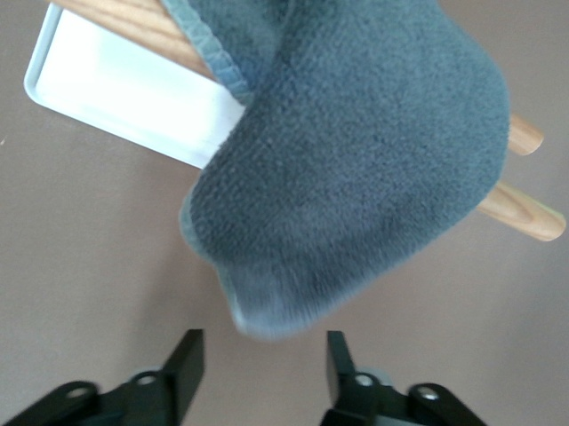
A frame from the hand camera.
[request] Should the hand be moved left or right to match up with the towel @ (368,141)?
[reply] I'm going with right.
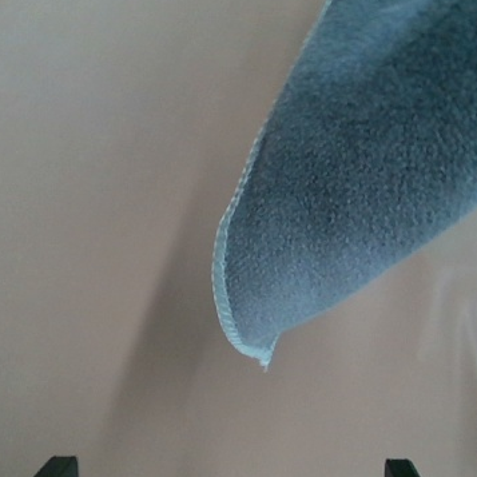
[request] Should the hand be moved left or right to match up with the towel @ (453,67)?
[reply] I'm going with right.
